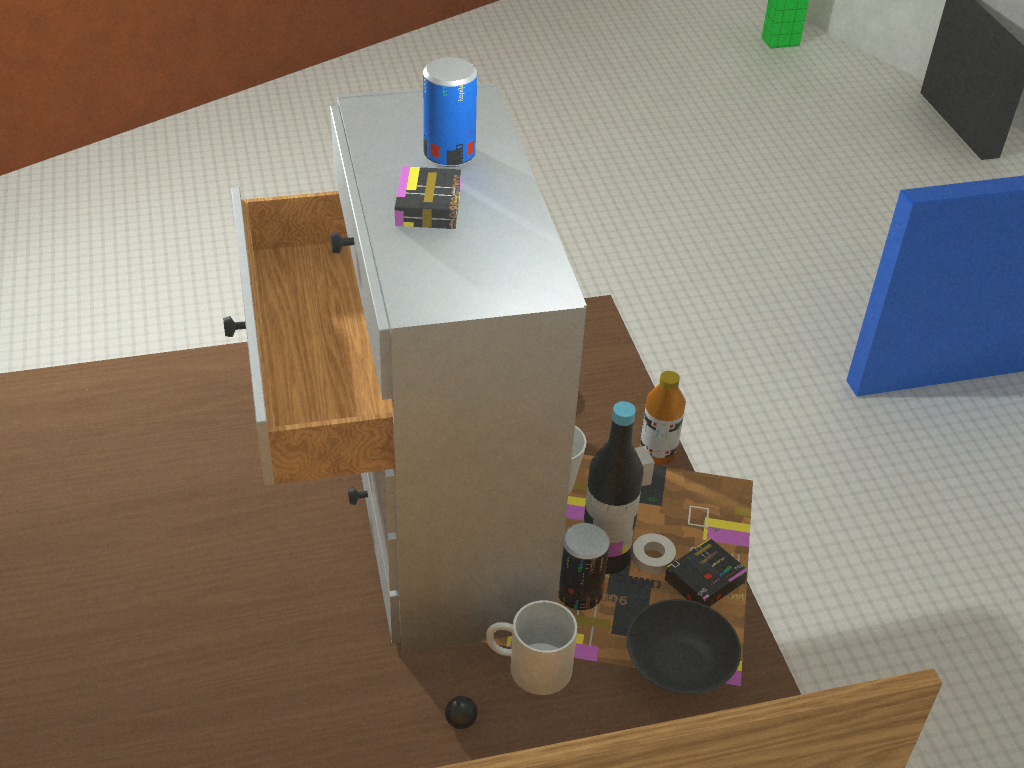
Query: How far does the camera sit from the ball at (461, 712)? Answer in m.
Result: 1.71 m
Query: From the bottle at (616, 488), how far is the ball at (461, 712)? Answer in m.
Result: 0.37 m
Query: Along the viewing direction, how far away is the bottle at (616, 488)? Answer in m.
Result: 1.82 m
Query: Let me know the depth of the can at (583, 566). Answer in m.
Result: 1.82 m
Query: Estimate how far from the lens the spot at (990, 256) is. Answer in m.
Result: 2.95 m
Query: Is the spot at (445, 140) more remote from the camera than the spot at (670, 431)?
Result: no
